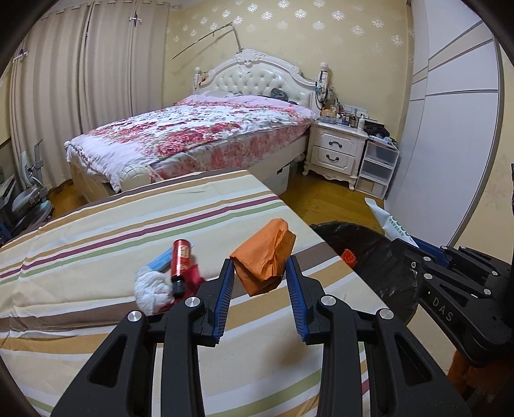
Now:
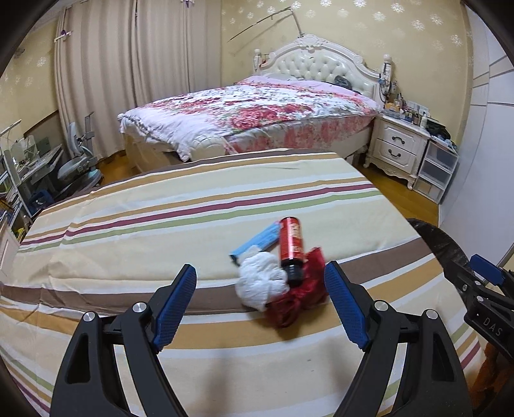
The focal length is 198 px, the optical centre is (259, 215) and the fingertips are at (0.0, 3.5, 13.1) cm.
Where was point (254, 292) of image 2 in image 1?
[144, 303]
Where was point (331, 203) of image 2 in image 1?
[227, 221]
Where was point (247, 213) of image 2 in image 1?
[155, 238]
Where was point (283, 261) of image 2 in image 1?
[173, 277]
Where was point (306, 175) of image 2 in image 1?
[211, 197]
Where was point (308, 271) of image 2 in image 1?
[188, 285]
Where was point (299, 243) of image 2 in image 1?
[186, 262]
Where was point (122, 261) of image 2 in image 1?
[64, 287]
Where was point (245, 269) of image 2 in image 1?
[137, 285]
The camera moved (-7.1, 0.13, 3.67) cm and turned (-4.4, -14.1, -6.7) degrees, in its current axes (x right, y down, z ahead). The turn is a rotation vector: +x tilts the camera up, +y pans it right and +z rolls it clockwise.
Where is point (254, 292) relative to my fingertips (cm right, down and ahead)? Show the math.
In image 1: (144, 303)
Lens distortion: too large to triangulate
Depth ~ 14.0 cm
Right of the camera ~ -0.4 cm
Down from the camera ~ 5.8 cm
From the fingertips = (right, down, depth) - fingertips = (-0.4, 5.8, 14.0) - (0.0, 3.5, 13.1) = (-0.4, 2.3, 0.9) cm
Between the fingers? no
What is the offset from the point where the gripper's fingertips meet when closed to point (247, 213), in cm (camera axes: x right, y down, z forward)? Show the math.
In image 1: (155, 238)
Lens distortion: too large to triangulate
Depth ~ 24.8 cm
Right of the camera = (x - centre x) * depth / focal length = (247 - 259) * 24.8 / 198 = -1.5 cm
Down from the camera = (y - centre y) * depth / focal length = (213 - 215) * 24.8 / 198 = -0.3 cm
From the fingertips = (right, down, depth) - fingertips = (-1.5, -0.3, 24.8) - (0.0, 3.5, 13.1) = (-1.5, -3.8, 11.7) cm
Between the fingers? no
